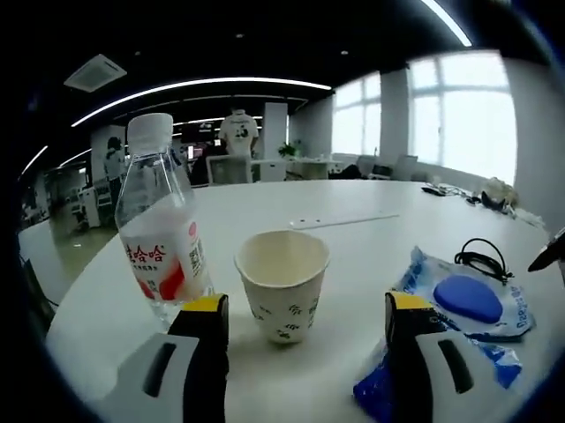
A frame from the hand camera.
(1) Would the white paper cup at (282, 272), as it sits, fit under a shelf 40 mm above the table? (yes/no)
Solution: No.
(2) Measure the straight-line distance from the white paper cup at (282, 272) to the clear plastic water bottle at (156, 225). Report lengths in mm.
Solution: Roughly 107 mm in a straight line.
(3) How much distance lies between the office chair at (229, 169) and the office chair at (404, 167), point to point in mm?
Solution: ~1941 mm
